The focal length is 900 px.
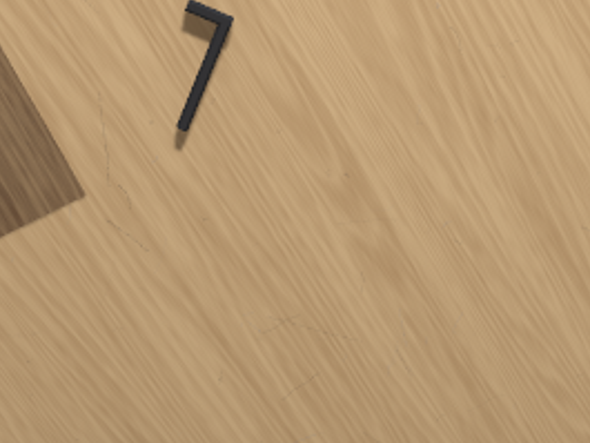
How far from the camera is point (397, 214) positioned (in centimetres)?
40.4

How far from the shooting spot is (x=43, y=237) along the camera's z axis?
1.295 ft

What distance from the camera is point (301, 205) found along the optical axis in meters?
0.399

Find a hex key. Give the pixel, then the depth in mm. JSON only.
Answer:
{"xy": [208, 58], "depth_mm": 371}

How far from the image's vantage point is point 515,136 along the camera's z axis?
0.396 meters

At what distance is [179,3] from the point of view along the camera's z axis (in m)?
0.368

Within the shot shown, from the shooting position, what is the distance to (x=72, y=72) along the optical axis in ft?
1.225
